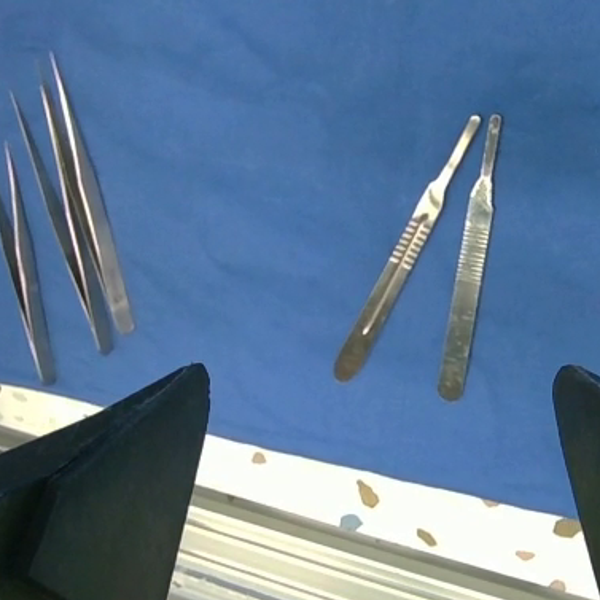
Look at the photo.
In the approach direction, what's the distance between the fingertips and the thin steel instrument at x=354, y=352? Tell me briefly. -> I'd say 8cm.
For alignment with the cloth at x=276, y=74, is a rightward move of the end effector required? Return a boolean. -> false
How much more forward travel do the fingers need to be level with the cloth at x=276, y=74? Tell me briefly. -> Around 13cm to go.
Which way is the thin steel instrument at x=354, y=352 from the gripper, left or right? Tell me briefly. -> Left for the thin steel instrument at x=354, y=352.
